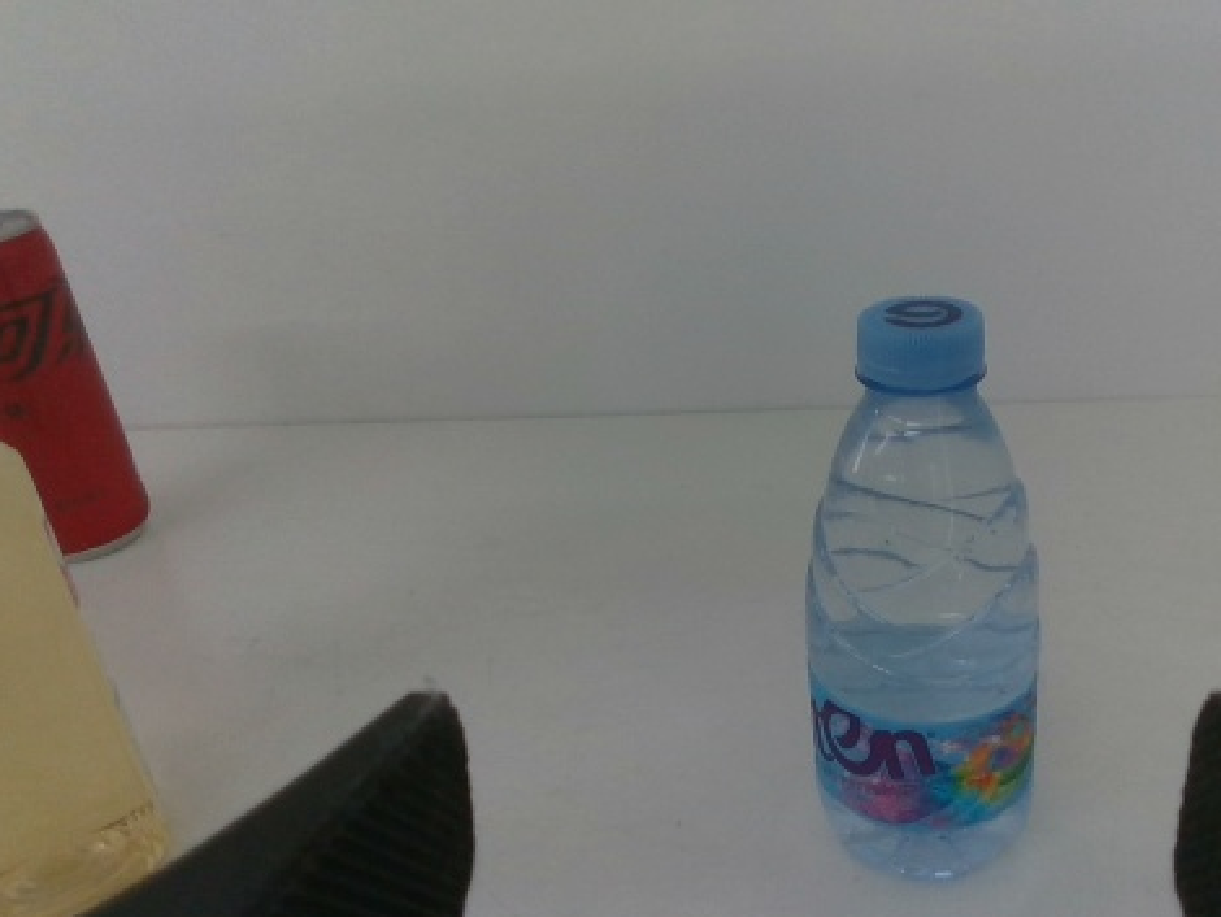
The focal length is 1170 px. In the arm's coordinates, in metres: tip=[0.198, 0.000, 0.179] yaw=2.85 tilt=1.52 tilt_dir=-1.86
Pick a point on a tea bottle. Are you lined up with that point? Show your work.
Tea bottle: pixel (9, 689)
Spot straight below the gripper: below the image
Offset right in the image: about -0.215 m
Offset up in the image: about 0.167 m
Image right, in the arm's axes = (cos(yaw), sin(yaw)) = (cos(2.85), sin(2.85)) = (-0.958, 0.287)
Image up, in the arm's axes = (-sin(yaw), cos(yaw)) = (-0.287, -0.958)
Move = offset right * image right + offset up * image up = -0.215 * (-0.958, 0.287) + 0.167 * (-0.287, -0.958) = (0.158, -0.222) m
Target = tip + move = (0.198, 0.000) + (0.158, -0.222) = (0.356, -0.222) m
Length of the move = sqrt(0.158^2 + (-0.222)^2) = 0.272 m
Lined up (within 0.02 m)? 0.272 >= 0.02, so no
